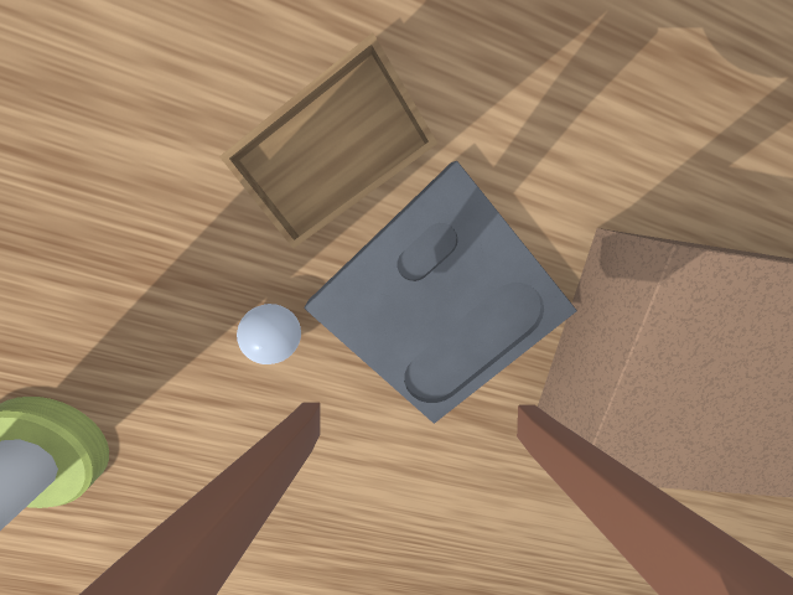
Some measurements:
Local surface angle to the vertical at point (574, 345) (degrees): 0
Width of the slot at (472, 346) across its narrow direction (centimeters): 4.4
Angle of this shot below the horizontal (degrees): 71
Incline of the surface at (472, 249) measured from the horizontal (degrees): 0
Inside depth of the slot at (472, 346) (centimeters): 0.5
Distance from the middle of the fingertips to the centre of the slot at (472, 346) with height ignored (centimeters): 4.9
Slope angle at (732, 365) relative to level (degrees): 0
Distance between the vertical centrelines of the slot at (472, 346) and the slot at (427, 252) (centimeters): 7.5
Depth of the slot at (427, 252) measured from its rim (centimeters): 0.4
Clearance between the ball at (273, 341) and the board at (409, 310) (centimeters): 0.9
